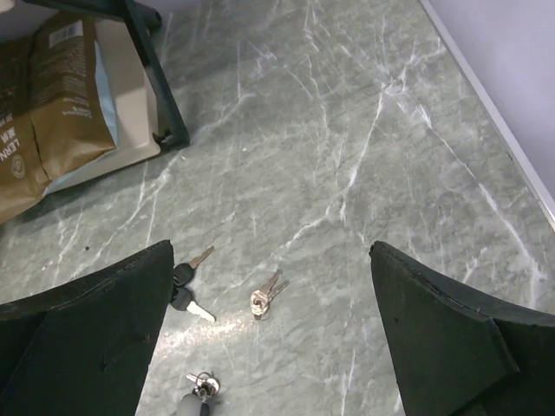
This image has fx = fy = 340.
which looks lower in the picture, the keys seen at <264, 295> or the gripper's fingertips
The keys seen at <264, 295>
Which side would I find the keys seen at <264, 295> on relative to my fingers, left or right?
Left
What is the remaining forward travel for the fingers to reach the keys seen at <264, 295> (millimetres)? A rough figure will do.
68 mm
